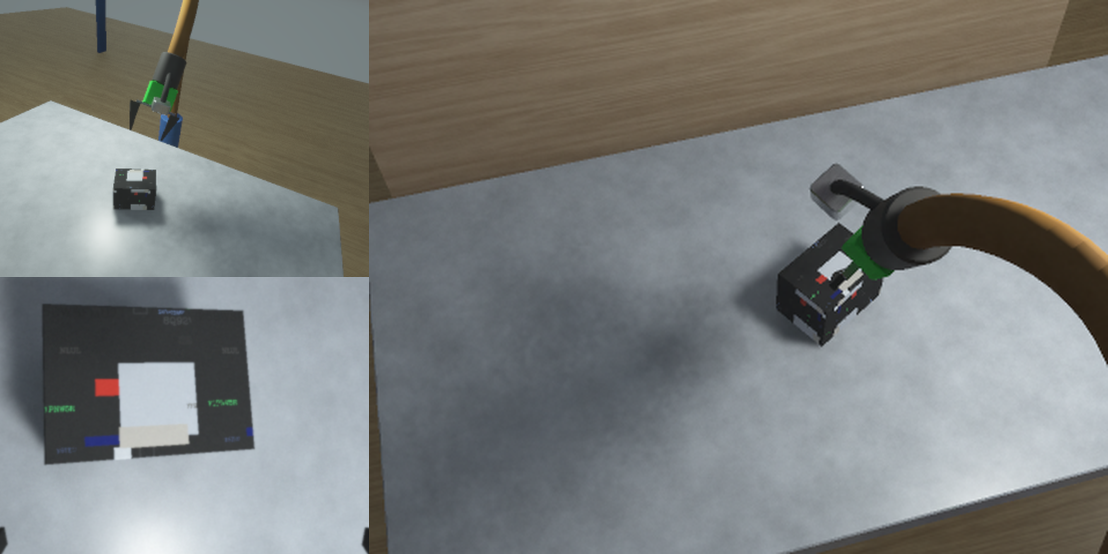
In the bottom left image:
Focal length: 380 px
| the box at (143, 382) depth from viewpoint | 188 millimetres |
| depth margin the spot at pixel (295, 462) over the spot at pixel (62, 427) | 123 millimetres |
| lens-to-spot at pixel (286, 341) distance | 303 millimetres |
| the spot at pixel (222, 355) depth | 202 millimetres |
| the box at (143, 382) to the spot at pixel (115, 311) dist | 38 millimetres |
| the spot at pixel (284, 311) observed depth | 304 millimetres |
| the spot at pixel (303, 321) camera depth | 309 millimetres |
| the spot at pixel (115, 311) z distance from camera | 186 millimetres |
